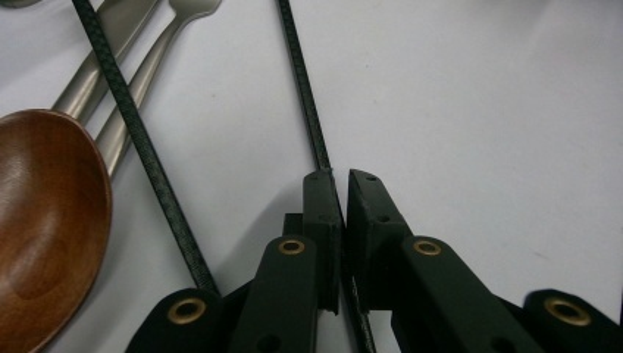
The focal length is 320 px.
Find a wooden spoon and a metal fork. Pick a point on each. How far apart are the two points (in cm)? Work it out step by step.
Wooden spoon: pixel (44, 221), depth ≈ 8.6 cm
Metal fork: pixel (147, 81), depth ≈ 12.8 cm
Offset across the image ≈ 5.1 cm
Depth offset = 12.8 − 8.6 = 4.2 cm
Total distance = √(offset across the image² + depth offset²) = √(5.1² + 4.2²) = 6.6 cm
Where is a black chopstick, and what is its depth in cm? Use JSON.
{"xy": [306, 103], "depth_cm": 13.6}
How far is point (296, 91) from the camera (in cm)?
13.9
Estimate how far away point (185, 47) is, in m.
0.141
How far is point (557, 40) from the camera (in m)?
0.188
